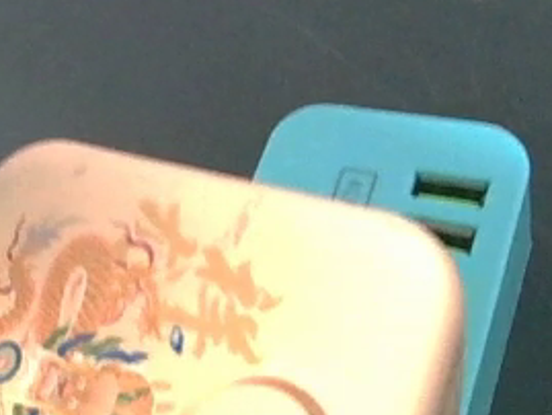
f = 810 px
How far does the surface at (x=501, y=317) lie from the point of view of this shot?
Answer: 14.2 centimeters.
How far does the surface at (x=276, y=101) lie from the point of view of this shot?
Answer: 21.0 centimeters.
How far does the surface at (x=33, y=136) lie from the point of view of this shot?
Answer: 22.4 centimeters.
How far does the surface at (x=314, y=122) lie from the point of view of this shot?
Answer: 15.9 centimeters.
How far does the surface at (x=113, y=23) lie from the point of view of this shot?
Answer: 24.1 centimeters.
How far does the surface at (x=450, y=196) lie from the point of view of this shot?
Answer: 14.7 centimeters.
